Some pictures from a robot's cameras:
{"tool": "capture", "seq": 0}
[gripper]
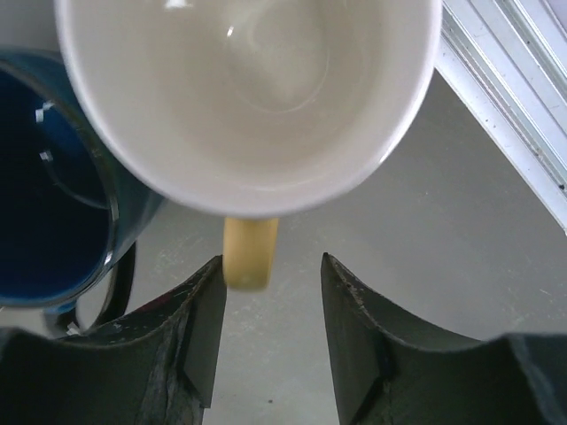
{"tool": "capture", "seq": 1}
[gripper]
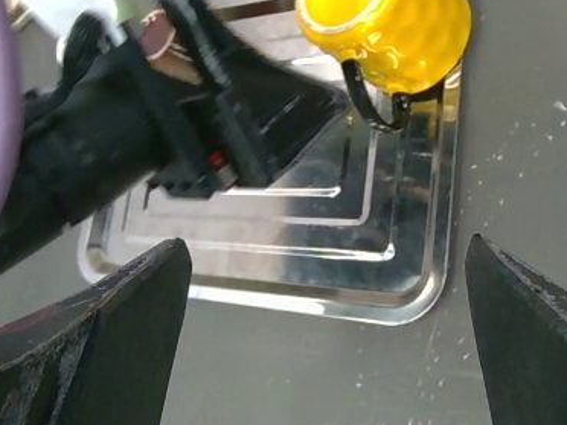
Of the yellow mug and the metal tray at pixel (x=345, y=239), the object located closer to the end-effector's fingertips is the yellow mug.
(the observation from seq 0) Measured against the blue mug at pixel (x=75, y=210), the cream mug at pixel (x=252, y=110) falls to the right in the image.
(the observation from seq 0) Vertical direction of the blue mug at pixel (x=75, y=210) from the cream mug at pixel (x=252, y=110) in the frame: down
